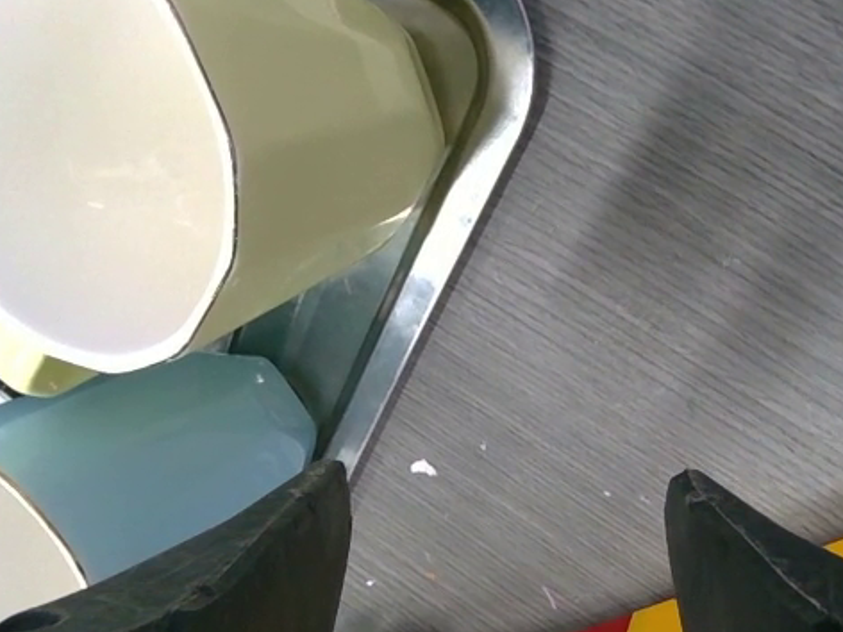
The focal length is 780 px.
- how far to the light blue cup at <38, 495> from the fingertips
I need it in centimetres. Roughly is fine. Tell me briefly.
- Roughly 12 centimetres.
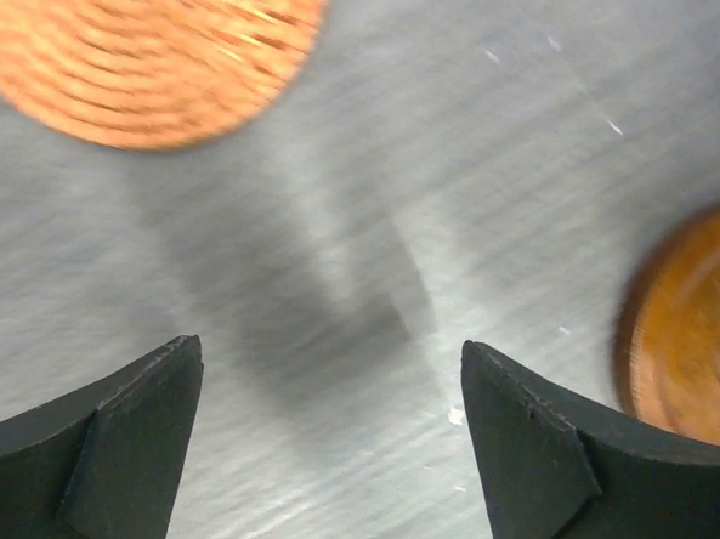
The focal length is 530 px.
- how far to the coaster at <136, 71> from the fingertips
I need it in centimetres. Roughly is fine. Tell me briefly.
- Roughly 9 centimetres.
